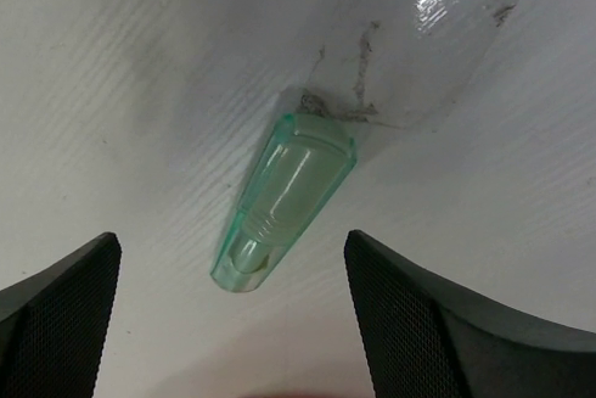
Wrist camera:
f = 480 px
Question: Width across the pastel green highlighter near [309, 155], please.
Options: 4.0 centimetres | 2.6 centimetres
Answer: 2.6 centimetres

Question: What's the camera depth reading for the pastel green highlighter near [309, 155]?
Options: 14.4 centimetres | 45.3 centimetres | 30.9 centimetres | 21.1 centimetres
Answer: 14.4 centimetres

